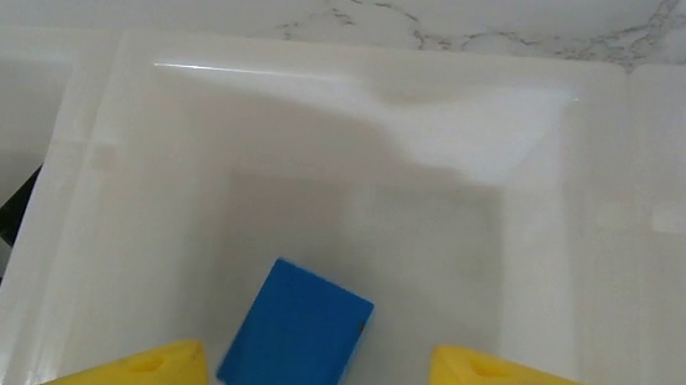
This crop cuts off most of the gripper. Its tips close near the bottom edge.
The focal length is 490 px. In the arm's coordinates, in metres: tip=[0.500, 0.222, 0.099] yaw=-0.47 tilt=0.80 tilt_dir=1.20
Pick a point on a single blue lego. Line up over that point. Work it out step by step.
Single blue lego: pixel (293, 348)
Spot straight below the gripper: (336, 369)
Offset right in the picture ≈ -0.012 m
Offset up in the picture ≈ 0.005 m
Picture right, in the arm's axes = (cos(yaw), sin(yaw)) = (cos(-0.47), sin(-0.47)) = (0.892, -0.453)
Picture up, in the arm's axes = (-sin(yaw), cos(yaw)) = (0.453, 0.892)
Move = offset right × picture right + offset up × picture up = -0.012 × (0.892, -0.453) + 0.005 × (0.453, 0.892) = (-0.008, 0.010) m
Goal = tip + move = (0.500, 0.222) + (-0.008, 0.010) = (0.492, 0.232) m
Length of the move = √((-0.008)² + 0.010²) = 0.013 m
Lined up before moving (within 0.02 m)? 0.013 < 0.02, so yes
